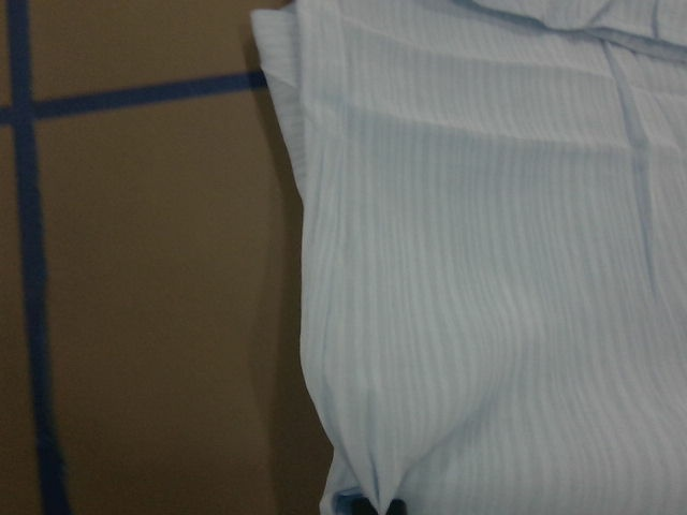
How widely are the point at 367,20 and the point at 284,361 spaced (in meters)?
0.165

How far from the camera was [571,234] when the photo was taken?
0.226 meters

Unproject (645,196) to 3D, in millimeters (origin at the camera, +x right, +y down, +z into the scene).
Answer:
(142, -30, 234)

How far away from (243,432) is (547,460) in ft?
0.361

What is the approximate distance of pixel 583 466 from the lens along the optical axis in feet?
0.578

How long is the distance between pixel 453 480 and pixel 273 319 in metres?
0.089

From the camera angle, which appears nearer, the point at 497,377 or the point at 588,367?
the point at 497,377

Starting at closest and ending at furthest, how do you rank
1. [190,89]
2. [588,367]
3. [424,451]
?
[424,451], [588,367], [190,89]

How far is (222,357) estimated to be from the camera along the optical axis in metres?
0.195

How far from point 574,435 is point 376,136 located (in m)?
0.143

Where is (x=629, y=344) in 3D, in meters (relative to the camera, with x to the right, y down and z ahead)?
(0.122, 0.036, 0.214)

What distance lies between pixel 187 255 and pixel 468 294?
116 mm

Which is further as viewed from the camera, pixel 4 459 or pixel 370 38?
pixel 370 38

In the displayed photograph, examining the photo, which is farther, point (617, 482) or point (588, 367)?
point (588, 367)

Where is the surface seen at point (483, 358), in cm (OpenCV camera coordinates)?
(5.1, 3.6, 18.2)

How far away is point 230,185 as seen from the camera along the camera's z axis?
216mm

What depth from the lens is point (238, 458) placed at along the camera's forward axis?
0.607ft

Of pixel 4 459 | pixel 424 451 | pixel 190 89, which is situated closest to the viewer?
pixel 424 451

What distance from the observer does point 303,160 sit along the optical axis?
0.708ft

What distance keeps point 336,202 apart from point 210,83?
0.280 feet

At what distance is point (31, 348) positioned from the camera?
0.191m

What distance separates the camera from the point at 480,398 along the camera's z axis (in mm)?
174

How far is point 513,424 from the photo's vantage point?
0.179 m
